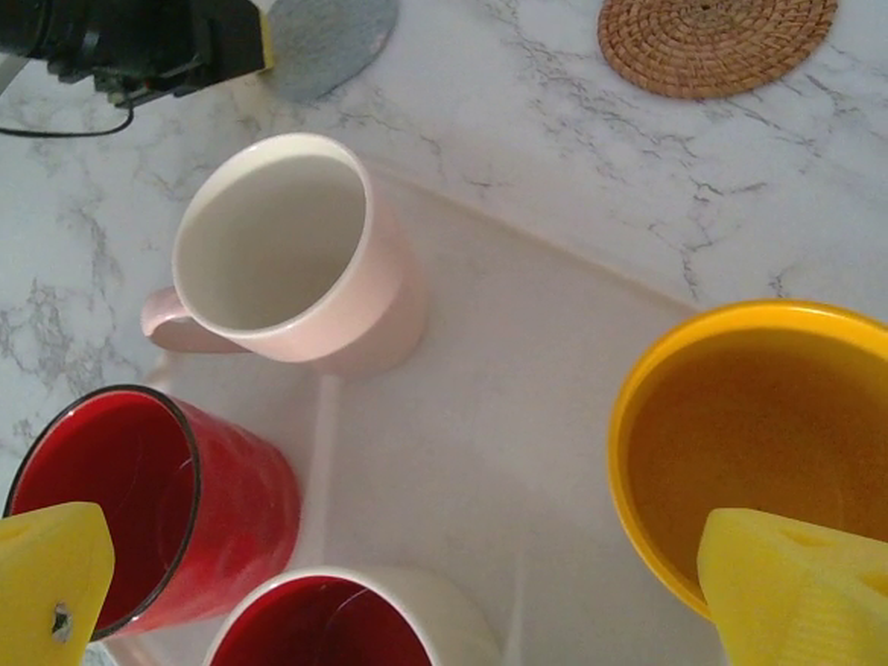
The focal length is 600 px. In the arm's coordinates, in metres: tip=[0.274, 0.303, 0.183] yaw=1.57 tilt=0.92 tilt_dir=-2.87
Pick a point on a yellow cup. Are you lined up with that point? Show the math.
Yellow cup: pixel (761, 438)
Going straight down, the gripper lands at: (545, 568)
Gap right in the image ≈ 0.083 m
Gap up in the image ≈ 0.042 m
Image right, in the arm's axes = (cos(yaw), sin(yaw)) = (cos(1.57), sin(1.57)) = (0.001, 1.000)
Image up, in the arm's axes = (-sin(yaw), cos(yaw)) = (-1.000, 0.001)
Move = gap right × image right + gap up × image up = 0.083 × (0.001, 1.000) + 0.042 × (-1.000, 0.001) = (-0.042, 0.083) m
Target = tip + move = (0.274, 0.303) + (-0.042, 0.083) = (0.232, 0.386) m
Length of the move = √((-0.042)² + 0.083²) = 0.093 m
Lined up (within 0.02 m)? 0.093 ≥ 0.02, so no
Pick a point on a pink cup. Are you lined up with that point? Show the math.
Pink cup: pixel (288, 247)
Going straight down, the gripper lands at: (545, 568)
Gap right in the image ≈ -0.092 m
Gap up in the image ≈ 0.129 m
Image right, in the arm's axes = (cos(yaw), sin(yaw)) = (cos(1.57), sin(1.57)) = (0.001, 1.000)
Image up, in the arm's axes = (-sin(yaw), cos(yaw)) = (-1.000, 0.001)
Move = gap right × image right + gap up × image up = -0.092 × (0.001, 1.000) + 0.129 × (-1.000, 0.001) = (-0.129, -0.092) m
Target = tip + move = (0.274, 0.303) + (-0.129, -0.092) = (0.145, 0.211) m
Length of the move = √((-0.129)² + (-0.092)²) = 0.158 m
Lined up (within 0.02 m)? 0.158 ≥ 0.02, so no
